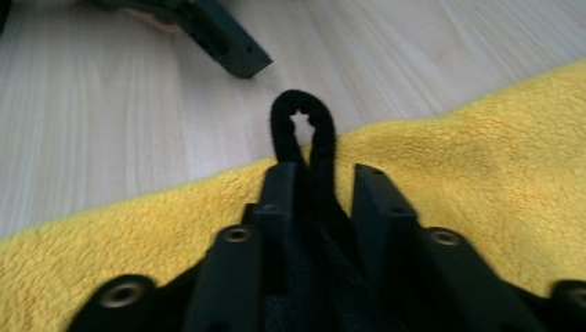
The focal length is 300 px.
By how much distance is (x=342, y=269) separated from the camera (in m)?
0.082

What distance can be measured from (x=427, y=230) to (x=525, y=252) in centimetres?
5.6

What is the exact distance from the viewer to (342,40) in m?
0.167

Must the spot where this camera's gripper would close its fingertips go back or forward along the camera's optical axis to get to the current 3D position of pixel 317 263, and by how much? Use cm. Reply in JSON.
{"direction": "back", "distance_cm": 2.9}

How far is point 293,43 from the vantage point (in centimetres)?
16.9

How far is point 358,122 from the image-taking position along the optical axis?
139 millimetres

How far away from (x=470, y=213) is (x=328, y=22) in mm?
129

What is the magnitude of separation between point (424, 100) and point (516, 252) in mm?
75

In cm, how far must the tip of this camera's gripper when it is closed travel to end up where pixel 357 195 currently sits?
2.6

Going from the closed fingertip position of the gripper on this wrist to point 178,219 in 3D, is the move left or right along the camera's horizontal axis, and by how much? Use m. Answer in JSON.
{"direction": "left", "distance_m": 0.050}

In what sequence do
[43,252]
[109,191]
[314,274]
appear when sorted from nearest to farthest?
[314,274], [43,252], [109,191]

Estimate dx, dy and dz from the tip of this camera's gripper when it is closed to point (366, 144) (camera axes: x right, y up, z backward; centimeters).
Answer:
(2.0, 1.5, -0.4)

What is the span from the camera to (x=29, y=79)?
0.564ft

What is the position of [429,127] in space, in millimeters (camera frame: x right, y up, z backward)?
(51, 14, -112)

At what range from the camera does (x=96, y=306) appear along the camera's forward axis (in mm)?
53

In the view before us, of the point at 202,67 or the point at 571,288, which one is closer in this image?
the point at 571,288

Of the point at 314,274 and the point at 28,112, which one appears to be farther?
the point at 28,112

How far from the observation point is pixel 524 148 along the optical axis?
0.352 feet

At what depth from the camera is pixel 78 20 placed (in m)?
0.197

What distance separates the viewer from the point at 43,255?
102 millimetres

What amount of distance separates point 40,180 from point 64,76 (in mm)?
68

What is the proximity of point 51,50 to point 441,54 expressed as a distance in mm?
228

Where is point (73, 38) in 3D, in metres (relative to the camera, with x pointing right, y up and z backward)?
(-0.138, 0.080, -0.188)

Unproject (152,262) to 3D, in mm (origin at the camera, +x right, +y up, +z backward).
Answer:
(-44, -30, -94)

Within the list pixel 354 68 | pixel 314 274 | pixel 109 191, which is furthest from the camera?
pixel 354 68

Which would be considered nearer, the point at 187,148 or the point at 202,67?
the point at 187,148
